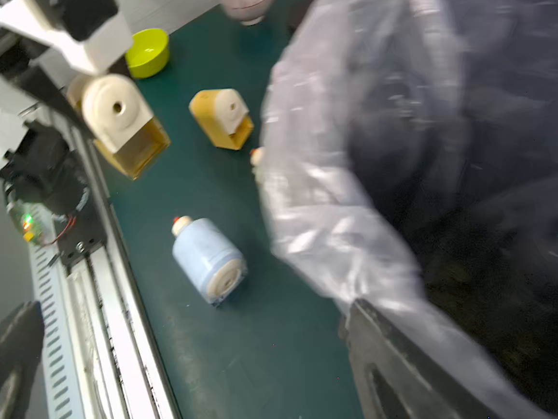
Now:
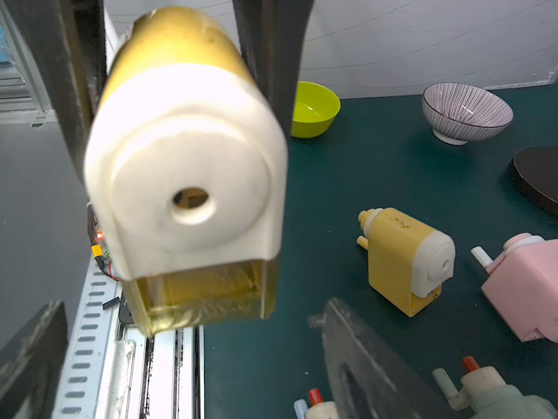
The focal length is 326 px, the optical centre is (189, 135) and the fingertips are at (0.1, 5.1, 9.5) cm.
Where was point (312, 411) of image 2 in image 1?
[175, 226]
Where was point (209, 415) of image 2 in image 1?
[139, 276]
